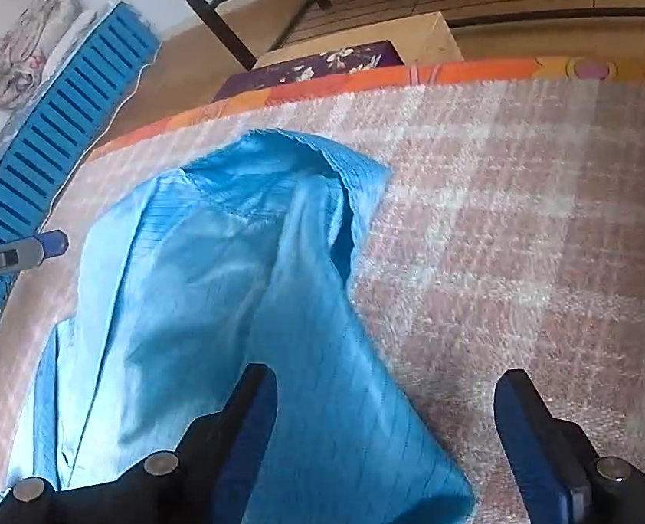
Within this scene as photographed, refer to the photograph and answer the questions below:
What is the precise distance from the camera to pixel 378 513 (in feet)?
0.425

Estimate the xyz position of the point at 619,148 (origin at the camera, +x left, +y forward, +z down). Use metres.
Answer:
(-0.113, 0.152, -0.044)

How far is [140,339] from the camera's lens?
23.2 cm

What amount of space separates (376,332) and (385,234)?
44 mm

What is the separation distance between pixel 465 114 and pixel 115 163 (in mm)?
395

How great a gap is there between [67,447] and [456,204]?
0.269m

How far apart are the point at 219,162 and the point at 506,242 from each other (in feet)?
0.516

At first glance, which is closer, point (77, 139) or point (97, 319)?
point (97, 319)

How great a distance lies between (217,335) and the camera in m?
0.204

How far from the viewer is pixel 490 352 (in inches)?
5.72

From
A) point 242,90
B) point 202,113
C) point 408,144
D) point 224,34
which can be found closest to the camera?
point 408,144

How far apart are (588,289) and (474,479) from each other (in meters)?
0.071

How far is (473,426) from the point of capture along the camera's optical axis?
0.448ft

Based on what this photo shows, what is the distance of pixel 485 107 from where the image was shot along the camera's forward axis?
200 mm

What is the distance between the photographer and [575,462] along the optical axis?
0.233ft

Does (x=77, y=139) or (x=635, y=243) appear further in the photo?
(x=77, y=139)

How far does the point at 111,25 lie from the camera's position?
1.689 m

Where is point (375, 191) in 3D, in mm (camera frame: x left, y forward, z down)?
(-23, 206, -31)

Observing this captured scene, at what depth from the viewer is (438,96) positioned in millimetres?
221

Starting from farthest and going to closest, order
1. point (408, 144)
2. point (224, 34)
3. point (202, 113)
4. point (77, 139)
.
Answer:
1. point (77, 139)
2. point (224, 34)
3. point (202, 113)
4. point (408, 144)

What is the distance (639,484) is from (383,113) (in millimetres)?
213

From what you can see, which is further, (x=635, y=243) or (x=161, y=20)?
(x=161, y=20)

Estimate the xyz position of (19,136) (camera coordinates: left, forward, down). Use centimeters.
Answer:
(118.0, 150.6, -46.3)
